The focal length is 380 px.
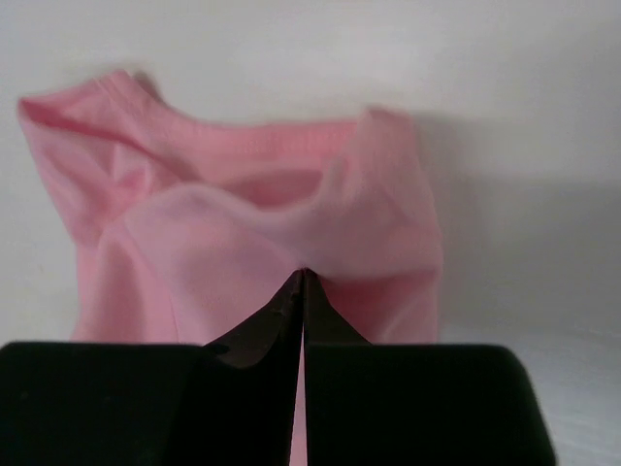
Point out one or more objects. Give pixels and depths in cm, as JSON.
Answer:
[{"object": "pink cloth", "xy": [273, 223], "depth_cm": 14.0}]

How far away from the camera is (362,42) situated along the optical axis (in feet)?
0.468

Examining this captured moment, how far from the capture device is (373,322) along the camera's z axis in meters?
0.144

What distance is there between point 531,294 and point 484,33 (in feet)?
0.303

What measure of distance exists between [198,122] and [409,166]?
9.6cm

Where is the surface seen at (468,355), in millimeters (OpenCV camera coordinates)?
(13, 11, 34)

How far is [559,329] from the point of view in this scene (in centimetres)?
13.4

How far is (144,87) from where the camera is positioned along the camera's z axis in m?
0.181

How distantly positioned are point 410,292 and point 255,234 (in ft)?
0.211

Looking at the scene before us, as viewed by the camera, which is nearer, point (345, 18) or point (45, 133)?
point (345, 18)

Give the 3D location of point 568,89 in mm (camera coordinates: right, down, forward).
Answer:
(81, -46, 122)

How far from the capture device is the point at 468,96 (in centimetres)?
13.3

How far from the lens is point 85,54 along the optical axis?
192 millimetres

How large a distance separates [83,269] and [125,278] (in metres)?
0.031

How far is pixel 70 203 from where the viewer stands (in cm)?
18.4

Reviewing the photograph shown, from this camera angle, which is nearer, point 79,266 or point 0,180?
point 79,266

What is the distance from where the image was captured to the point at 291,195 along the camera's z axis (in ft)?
0.493

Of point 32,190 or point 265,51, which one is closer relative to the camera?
point 265,51
